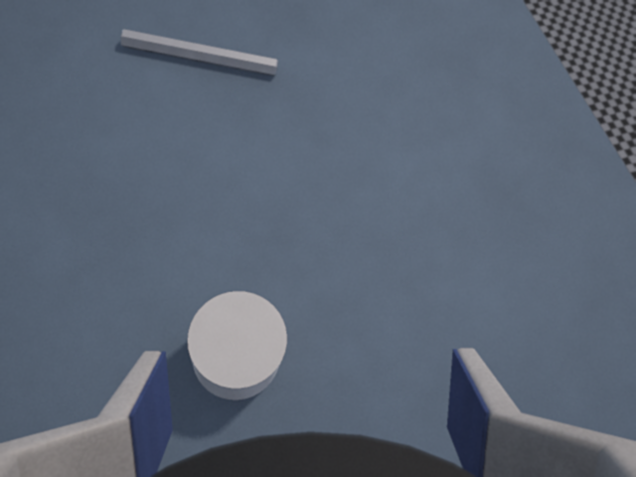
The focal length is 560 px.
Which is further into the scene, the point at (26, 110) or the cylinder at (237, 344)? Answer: The point at (26, 110)
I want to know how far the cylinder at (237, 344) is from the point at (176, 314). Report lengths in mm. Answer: 41 millimetres
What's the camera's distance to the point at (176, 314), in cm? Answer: 22.2 centimetres
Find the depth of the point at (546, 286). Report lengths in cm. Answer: 25.2 centimetres
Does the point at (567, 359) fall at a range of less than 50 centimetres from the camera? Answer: Yes
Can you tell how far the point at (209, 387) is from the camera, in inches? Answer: 7.9 inches
